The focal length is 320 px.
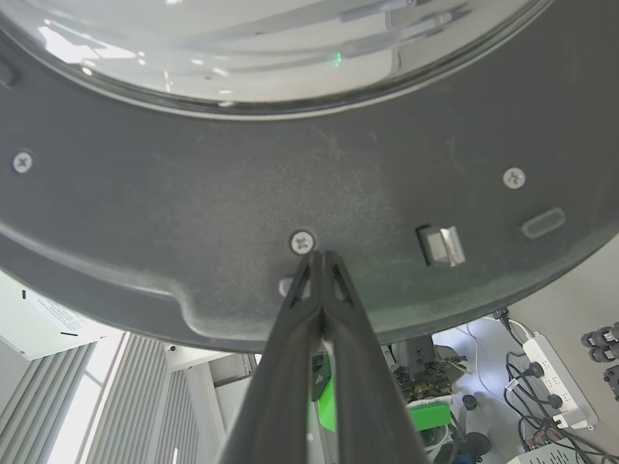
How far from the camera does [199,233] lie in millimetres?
139

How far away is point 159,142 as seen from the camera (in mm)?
149

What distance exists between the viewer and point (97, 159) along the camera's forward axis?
14.5 cm

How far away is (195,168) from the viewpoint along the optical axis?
0.15 m

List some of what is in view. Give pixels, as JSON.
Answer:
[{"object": "screw", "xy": [302, 241]}]

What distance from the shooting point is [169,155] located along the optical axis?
14.8cm
